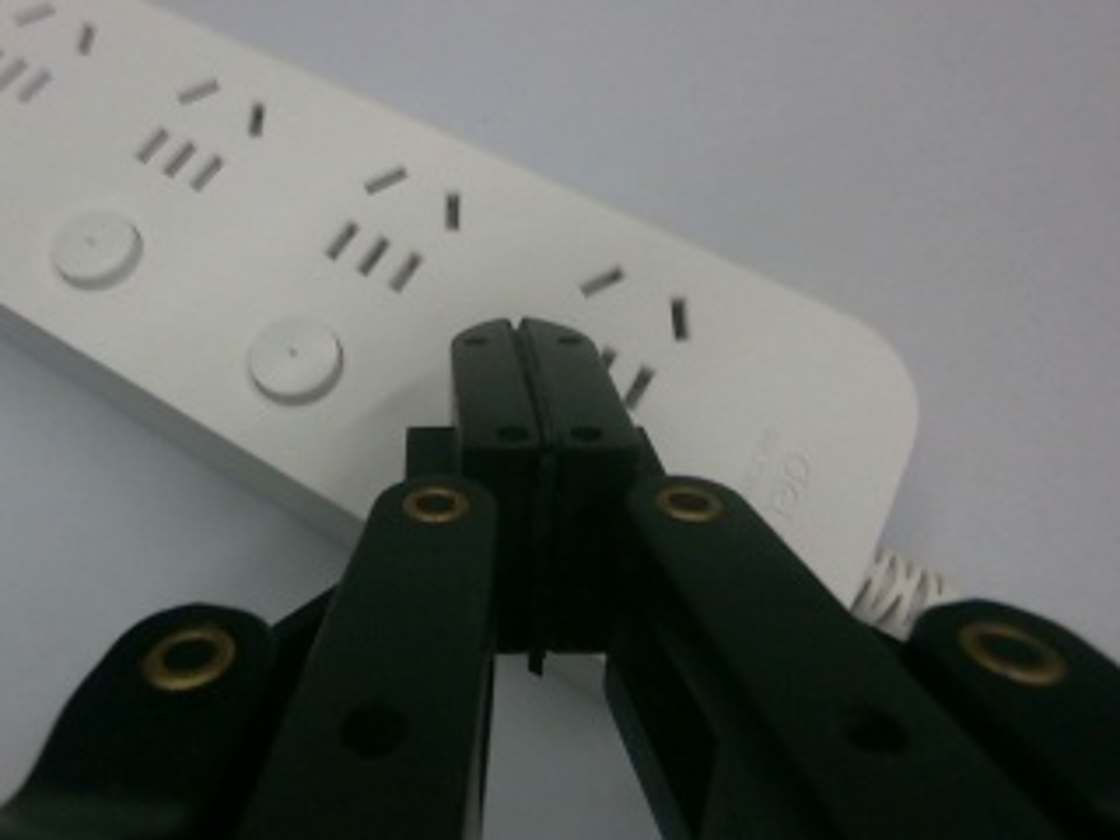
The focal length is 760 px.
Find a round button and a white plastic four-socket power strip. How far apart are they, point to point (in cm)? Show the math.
Round button: pixel (295, 358), depth ≈ 11.7 cm
White plastic four-socket power strip: pixel (211, 229), depth ≈ 12.9 cm
Gap in the image plane ≈ 2.9 cm
Depth gap = 12.9 − 11.7 = 1.2 cm
Straight-line distance = √(gap in the image plane² + depth gap²) = √(2.9² + 1.2²) = 3.1 cm
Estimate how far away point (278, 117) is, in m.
0.14
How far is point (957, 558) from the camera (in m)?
0.14
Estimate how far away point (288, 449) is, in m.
0.11
